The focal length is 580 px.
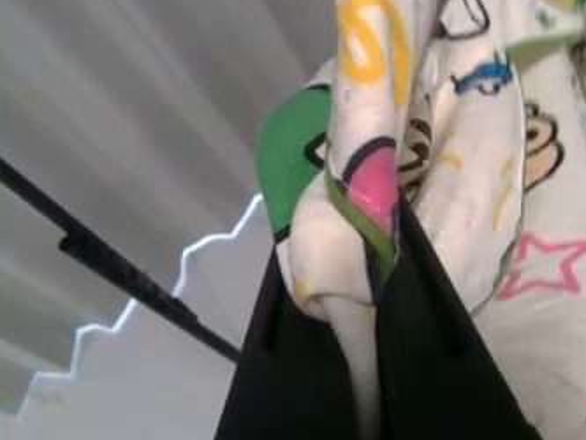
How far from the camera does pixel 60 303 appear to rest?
156.6cm

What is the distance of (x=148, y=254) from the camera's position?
1.587m

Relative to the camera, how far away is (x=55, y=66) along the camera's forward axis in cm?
116.6

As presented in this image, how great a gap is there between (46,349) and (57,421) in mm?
197

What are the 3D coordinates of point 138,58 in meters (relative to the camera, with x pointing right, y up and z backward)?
(-0.338, 0.354, -1.238)

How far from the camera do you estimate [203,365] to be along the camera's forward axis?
1.471 m

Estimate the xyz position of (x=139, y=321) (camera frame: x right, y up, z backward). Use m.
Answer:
(-0.434, -0.288, -1.640)

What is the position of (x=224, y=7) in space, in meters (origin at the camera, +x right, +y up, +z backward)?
(-0.151, 0.471, -1.248)

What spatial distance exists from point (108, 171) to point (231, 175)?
0.342 m

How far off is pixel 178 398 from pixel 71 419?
0.345 m

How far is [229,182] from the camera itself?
159.2 cm

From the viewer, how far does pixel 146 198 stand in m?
1.493

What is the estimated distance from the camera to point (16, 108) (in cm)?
118.2

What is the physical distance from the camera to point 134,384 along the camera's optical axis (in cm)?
153.2

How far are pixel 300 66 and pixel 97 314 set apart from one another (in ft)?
2.962

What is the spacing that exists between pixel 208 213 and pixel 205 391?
0.482 m

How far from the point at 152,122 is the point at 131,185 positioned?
187 mm

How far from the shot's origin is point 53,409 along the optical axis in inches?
62.97
